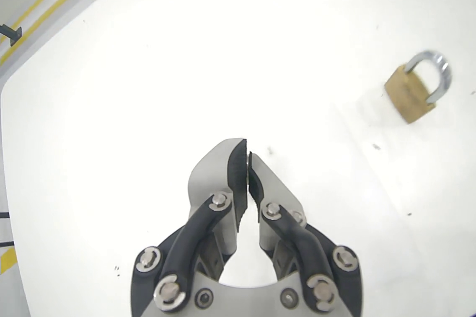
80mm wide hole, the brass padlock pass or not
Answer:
Yes
